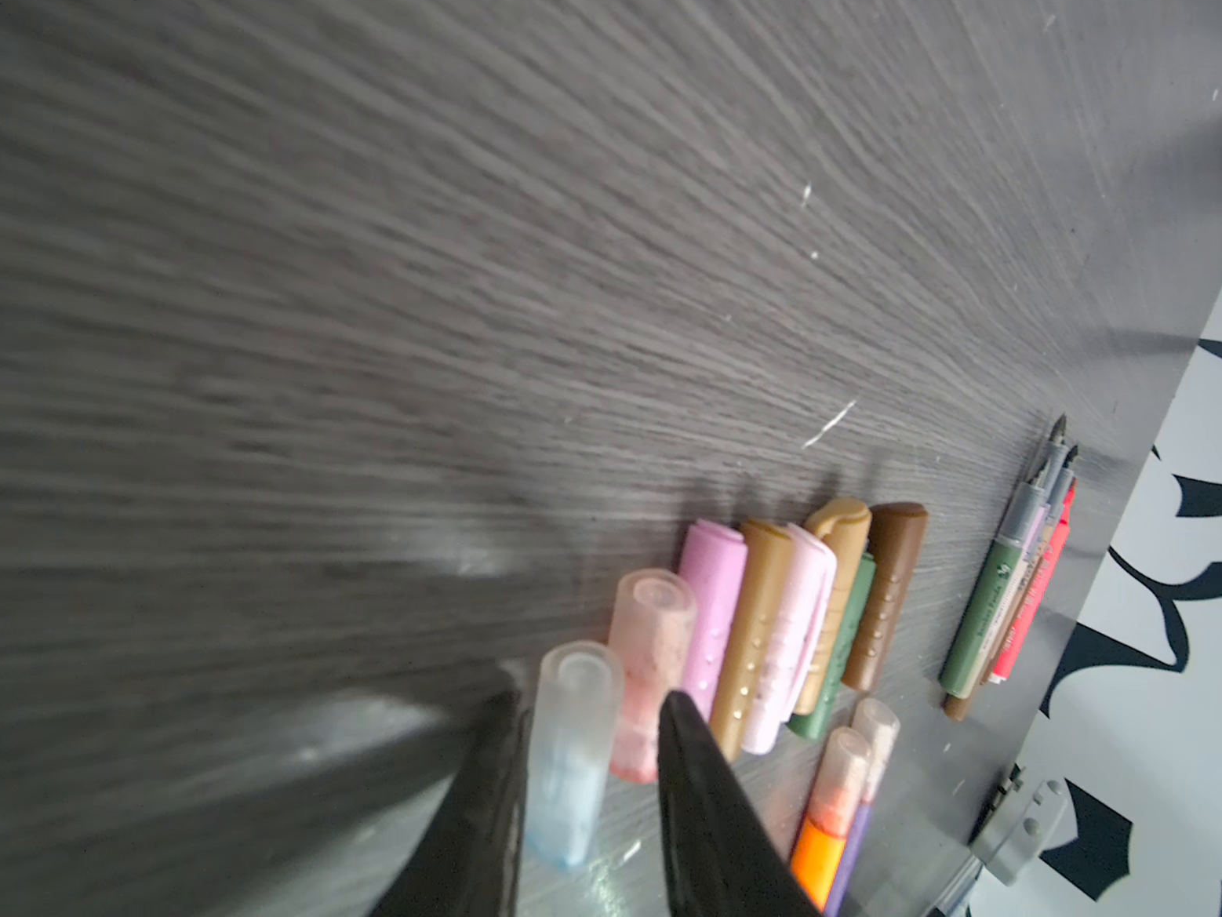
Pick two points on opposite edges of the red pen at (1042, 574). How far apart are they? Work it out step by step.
True size ≈ 10.5 cm
Edges: (996, 682), (1070, 511)
Apparent size = √((1070 − 996)² + (682 − 511)²) = 186 px
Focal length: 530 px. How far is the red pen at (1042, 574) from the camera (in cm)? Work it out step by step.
Depth = focal length × true size ÷ apparent size = 530 × 10.5 ÷ 186 = 29.9 cm
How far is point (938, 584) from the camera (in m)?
0.235
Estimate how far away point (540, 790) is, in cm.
9.4
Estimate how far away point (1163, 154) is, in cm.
26.0
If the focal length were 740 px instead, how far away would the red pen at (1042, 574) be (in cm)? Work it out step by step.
Depth = focal length × true size ÷ apparent size = 740 × 10.5 ÷ 186 = 41.8 cm
